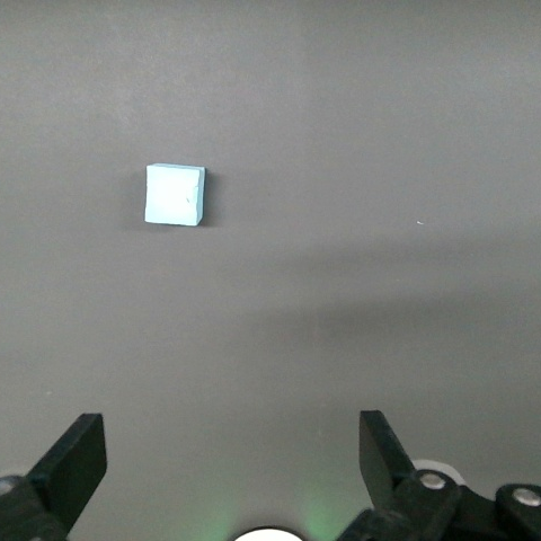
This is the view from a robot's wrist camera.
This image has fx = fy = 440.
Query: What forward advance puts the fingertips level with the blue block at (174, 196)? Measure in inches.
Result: about 13.0 inches
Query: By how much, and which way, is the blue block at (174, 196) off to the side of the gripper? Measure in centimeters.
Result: left 8.7 centimeters
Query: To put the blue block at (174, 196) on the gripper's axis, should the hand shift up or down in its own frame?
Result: up
